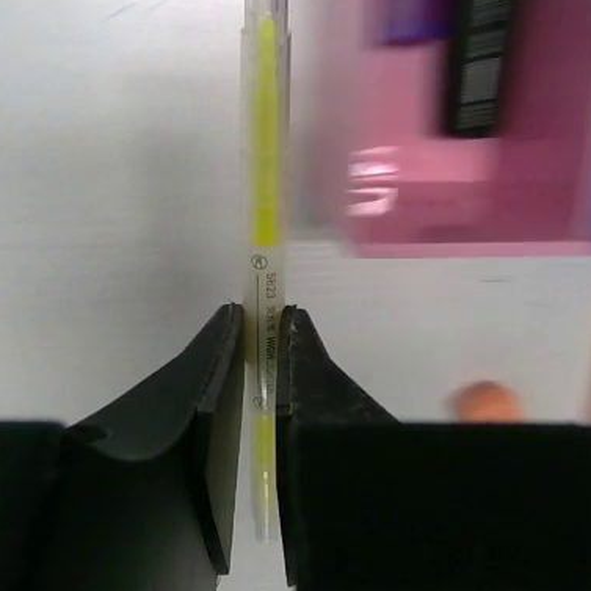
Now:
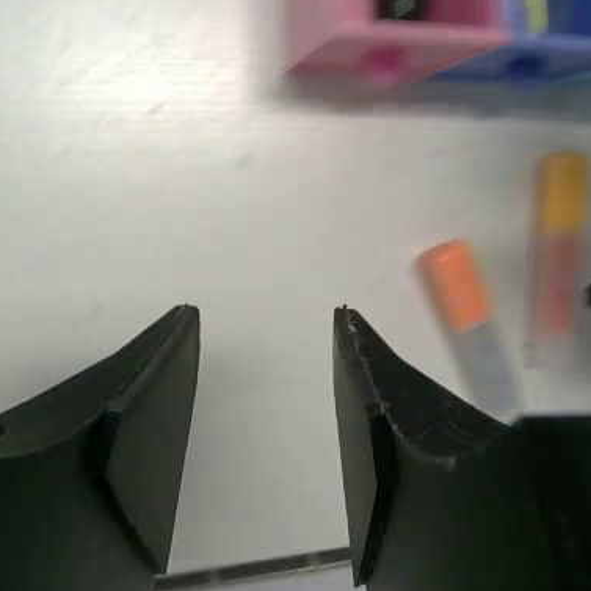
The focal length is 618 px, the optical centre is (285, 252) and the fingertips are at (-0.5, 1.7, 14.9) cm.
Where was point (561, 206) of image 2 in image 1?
out of view
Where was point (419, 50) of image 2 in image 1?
[478, 208]
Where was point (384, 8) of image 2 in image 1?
[447, 116]
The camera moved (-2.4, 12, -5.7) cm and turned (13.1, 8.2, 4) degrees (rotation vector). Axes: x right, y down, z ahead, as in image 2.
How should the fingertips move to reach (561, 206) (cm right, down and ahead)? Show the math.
Same point in image 1: out of view, so can't triangulate
Estimated depth ≈ 32.5 cm
Right of the camera = (x − centre x) × depth ÷ focal length = (561 − 285) × 32.5 ÷ 618 = 14.5 cm
Down from the camera = (y − centre y) × depth ÷ focal length = (206 − 252) × 32.5 ÷ 618 = -2.4 cm
From the fingertips = (right, down, depth) − fingertips = (14.5, -2.4, 32.5) − (-0.5, 1.7, 14.9) = (15.0, -4.1, 17.6) cm
Between the fingers? no
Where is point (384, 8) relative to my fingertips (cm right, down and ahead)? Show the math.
Same point in image 1: (447, 116)
Lens distortion: small
With the camera's turn undone = (447, 116) rotated by (-13.1, -8.2, -4) degrees = (348, 254)
Shift in y = 254 − 8 = 246 px
Pixels from centre = 254 − 252 = 2 px
Depth = (focal length × move down − pixels from centre × move ahead) ÷ shift = (618 × 12 − 2 × (-5.7)) ÷ 246 = (7416 − (-11.4)) ÷ 246 = 7427.4 ÷ 246 = 30.2 cm
Right of the camera = (x − centre x) × depth ÷ focal length = (384 − 285) × 30.2 ÷ 618 = 4.8 cm
Down from the camera = (y − centre y) × depth ÷ focal length = (8 − 252) × 30.2 ÷ 618 = -11.9 cm
From the fingertips = (right, down, depth) − fingertips = (4.8, -11.9, 30.2) − (-0.5, 1.7, 14.9) = (5.3, -13.6, 15.3) cm
Between the fingers? no
